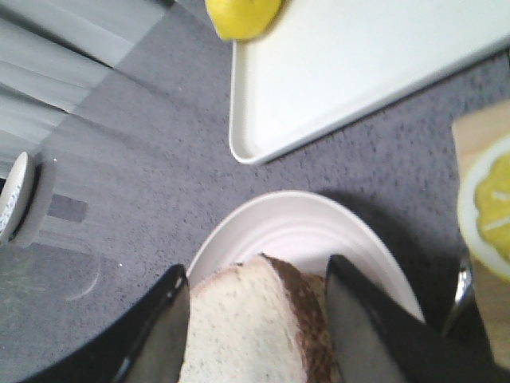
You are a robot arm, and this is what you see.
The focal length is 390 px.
Where does the bread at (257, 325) lie, in m, relative to the point between the gripper's closed fingertips? Use camera axes x right, y down, z forward.
Answer: [-0.001, 0.031, 0.057]
where's the lemon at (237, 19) relative to the fingertips? xyz in m, axes x right, y down, z forward
Answer: [-0.015, -0.167, 0.211]
